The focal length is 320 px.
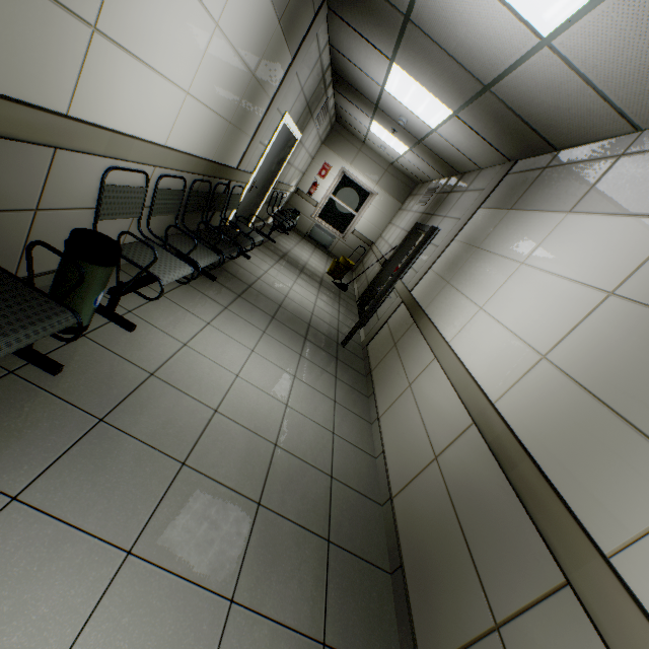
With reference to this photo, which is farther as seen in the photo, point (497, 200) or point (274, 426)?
point (497, 200)

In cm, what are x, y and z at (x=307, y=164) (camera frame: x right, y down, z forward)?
(-49, -464, 943)

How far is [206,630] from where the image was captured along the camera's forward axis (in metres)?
1.32

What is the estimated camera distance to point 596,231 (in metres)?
2.25

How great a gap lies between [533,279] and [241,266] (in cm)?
387

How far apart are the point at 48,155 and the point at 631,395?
10.3ft

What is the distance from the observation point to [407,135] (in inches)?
243

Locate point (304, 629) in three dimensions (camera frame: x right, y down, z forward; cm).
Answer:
(-9, 144, 154)

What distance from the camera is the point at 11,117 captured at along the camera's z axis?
142cm

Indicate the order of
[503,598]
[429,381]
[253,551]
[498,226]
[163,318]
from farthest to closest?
[498,226], [429,381], [163,318], [253,551], [503,598]

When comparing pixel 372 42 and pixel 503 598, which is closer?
pixel 503 598

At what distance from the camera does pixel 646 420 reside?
1372 millimetres

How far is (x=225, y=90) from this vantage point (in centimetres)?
298

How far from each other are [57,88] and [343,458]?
2.93 m

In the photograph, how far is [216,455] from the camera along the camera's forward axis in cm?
202

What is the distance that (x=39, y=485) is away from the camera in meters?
1.38

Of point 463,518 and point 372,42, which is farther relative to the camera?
point 372,42

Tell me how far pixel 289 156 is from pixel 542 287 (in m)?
5.79

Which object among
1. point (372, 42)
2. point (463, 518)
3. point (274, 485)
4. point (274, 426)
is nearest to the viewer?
point (463, 518)

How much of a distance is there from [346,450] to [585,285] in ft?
7.03

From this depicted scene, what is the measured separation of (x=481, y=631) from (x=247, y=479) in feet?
4.49

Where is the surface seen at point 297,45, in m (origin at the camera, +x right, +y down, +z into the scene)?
(-0.32, -3.28, 3.81)

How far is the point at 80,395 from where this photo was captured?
181cm
